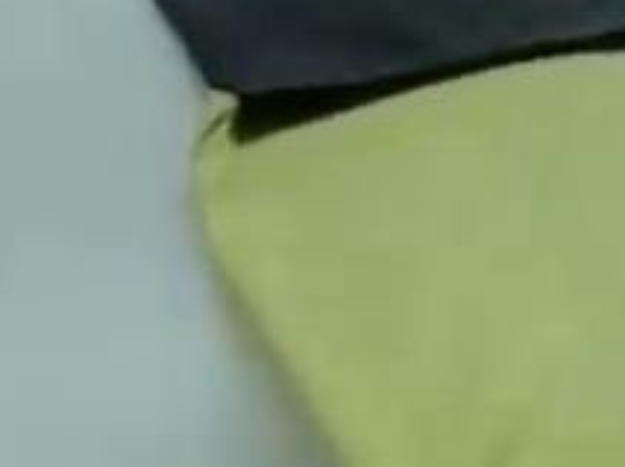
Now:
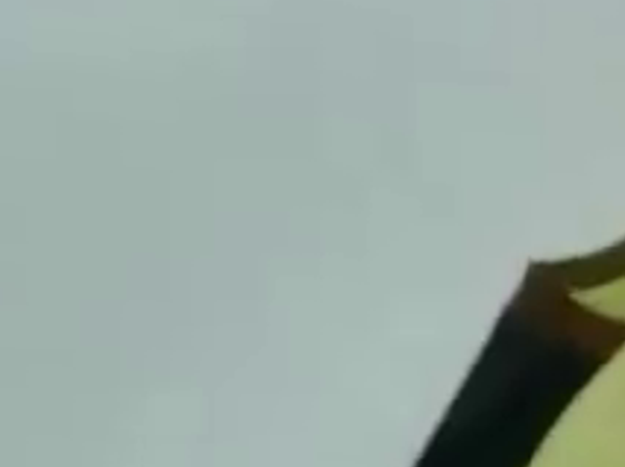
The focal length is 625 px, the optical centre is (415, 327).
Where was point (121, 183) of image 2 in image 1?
out of view
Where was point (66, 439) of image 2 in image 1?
[44, 76]
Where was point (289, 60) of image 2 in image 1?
out of view
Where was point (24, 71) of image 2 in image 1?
out of view
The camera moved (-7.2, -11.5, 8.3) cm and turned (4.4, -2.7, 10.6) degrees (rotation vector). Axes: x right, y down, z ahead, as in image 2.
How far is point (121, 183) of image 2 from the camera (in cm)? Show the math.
Same point in image 1: out of view, so can't triangulate
Depth ≈ 26.5 cm
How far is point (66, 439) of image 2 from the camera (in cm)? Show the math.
Same point in image 1: (44, 76)
Lens distortion: too large to triangulate
Depth ≈ 20.1 cm
